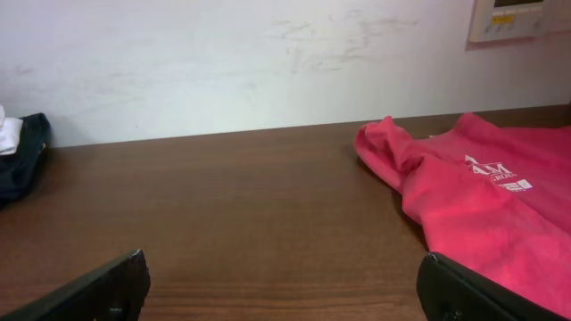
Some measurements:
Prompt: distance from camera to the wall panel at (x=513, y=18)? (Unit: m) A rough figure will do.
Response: 0.53 metres.

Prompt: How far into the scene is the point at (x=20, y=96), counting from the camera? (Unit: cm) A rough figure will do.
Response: 61 centimetres.

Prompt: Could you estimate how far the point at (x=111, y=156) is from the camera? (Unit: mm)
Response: 590 millimetres.

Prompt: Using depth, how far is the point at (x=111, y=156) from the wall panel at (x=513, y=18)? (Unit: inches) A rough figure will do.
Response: 32 inches.

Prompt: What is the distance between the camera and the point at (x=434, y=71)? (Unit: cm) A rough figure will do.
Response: 58 centimetres.

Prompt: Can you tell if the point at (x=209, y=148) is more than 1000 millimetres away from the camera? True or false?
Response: False.

